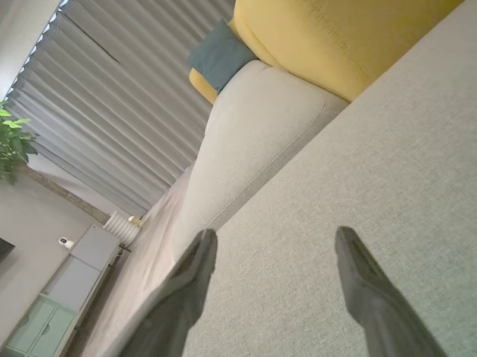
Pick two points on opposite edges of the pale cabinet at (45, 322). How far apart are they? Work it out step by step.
True size ≈ 36.0 cm
Edge pixels: (28, 311), (71, 340)
Apparent size = √((71 - 28)² + (340 - 311)²) = 52 px
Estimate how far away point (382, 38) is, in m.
0.46
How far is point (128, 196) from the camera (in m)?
4.01
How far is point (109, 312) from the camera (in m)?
2.25
